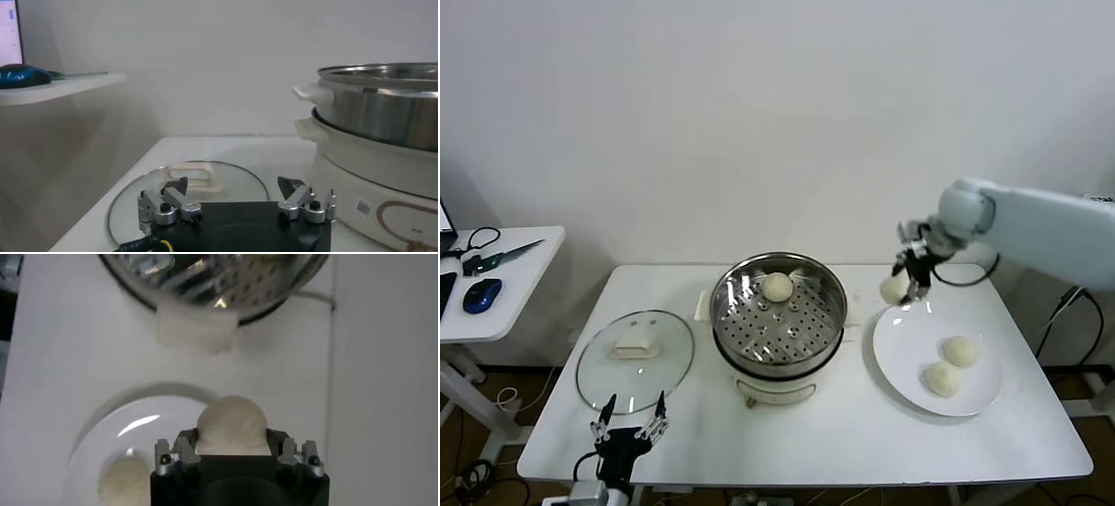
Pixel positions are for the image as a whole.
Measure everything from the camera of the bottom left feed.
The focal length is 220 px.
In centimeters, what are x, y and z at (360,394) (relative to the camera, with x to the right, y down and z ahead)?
(25.9, 2.6, 41.6)

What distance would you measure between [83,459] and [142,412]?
0.13 metres

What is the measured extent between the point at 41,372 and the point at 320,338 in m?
0.58

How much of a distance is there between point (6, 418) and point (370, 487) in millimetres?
631

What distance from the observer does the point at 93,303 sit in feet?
1.39

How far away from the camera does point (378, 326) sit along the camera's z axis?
0.39 metres

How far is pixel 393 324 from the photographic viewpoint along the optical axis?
36.5 centimetres

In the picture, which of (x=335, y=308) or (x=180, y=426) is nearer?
(x=180, y=426)

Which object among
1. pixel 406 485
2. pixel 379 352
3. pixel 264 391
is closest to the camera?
pixel 406 485

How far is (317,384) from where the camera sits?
526 mm

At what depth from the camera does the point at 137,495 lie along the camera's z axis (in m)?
0.41

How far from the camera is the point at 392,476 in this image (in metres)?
0.34

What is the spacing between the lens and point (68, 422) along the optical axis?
0.40 m

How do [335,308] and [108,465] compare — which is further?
[335,308]

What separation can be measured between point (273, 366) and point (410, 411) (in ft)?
0.83

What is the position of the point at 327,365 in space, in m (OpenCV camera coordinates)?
(0.246, -0.036, 0.518)

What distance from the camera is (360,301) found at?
0.44 metres
